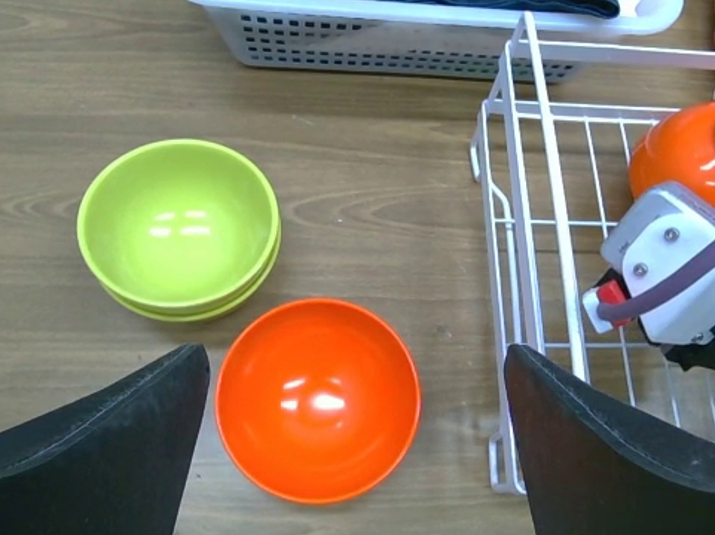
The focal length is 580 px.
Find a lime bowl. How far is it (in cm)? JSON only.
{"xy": [179, 216], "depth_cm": 36.6}
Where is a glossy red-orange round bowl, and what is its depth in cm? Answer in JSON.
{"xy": [318, 399], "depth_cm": 34.9}
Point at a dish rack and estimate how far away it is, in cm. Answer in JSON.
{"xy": [565, 257], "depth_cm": 26.7}
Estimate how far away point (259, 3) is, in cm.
34.8
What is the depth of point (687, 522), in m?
0.063
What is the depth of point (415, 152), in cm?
44.6
